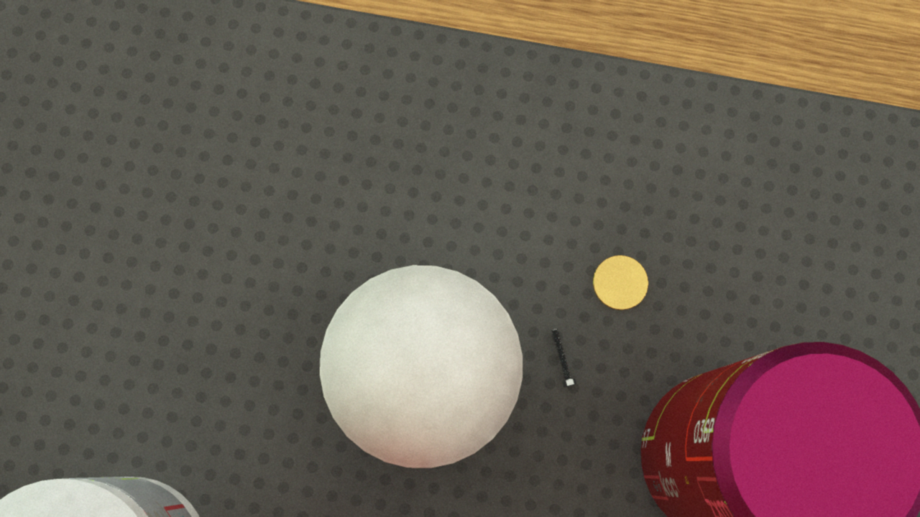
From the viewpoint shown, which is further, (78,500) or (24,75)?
(24,75)

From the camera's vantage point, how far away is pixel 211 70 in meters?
0.484

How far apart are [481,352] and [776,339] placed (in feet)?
0.463

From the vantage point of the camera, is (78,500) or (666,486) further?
(666,486)

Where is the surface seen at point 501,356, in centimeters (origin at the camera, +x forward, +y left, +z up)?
(40.5, -1.4, -3.4)

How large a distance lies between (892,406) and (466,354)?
13.6cm

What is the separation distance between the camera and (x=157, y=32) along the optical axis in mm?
486

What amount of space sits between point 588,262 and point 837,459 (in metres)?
0.156

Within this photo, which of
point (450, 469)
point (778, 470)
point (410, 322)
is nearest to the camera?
point (778, 470)

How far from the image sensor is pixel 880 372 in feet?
1.141

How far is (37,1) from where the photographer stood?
48.6cm

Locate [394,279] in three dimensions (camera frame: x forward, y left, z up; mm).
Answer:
(411, 23, -7)

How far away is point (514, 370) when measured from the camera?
1.353 feet

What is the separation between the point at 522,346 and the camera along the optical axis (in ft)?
1.534

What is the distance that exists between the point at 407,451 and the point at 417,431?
0.011 m

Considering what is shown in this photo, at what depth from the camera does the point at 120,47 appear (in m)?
0.484

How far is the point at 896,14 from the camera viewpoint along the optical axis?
147.6 centimetres
